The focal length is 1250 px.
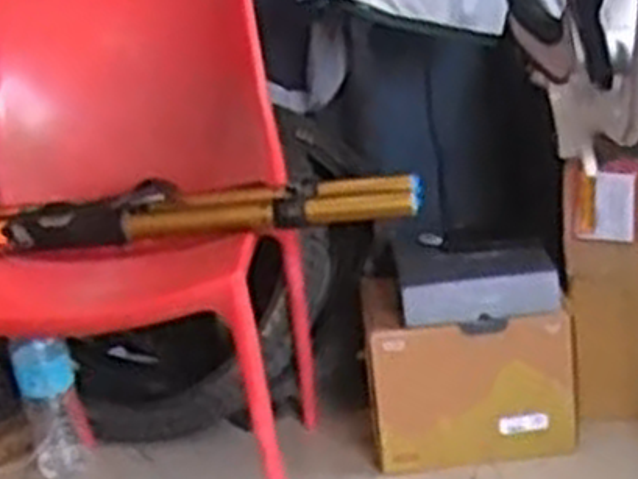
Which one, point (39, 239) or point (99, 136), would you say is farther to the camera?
point (99, 136)

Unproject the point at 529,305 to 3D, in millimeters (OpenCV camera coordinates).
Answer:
(320, 100, 1884)

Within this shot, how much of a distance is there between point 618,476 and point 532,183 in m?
0.610

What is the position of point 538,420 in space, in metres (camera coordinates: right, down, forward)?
(0.345, 0.284, 1.937)

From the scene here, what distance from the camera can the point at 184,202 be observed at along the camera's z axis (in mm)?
1803

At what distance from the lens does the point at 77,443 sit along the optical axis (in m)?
2.119

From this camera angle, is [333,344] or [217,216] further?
[333,344]

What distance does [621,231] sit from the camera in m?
1.880

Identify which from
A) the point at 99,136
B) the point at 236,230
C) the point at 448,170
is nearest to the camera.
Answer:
the point at 236,230

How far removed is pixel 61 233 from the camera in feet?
5.897

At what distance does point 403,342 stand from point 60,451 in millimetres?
642

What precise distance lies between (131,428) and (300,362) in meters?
0.311

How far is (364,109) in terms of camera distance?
219.6 cm

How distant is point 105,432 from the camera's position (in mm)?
2207

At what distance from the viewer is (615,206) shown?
1865mm

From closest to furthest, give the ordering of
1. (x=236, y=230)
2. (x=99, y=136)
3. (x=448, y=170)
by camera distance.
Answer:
(x=236, y=230)
(x=99, y=136)
(x=448, y=170)

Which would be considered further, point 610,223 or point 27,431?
point 27,431

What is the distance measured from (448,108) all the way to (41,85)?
0.736 metres

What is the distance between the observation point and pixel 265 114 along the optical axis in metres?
1.976

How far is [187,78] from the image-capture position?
1.995m

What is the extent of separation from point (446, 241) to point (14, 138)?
0.696m

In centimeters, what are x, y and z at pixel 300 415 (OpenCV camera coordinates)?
(-3.3, 30.9, 219.0)

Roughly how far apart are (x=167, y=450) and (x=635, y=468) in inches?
30.14
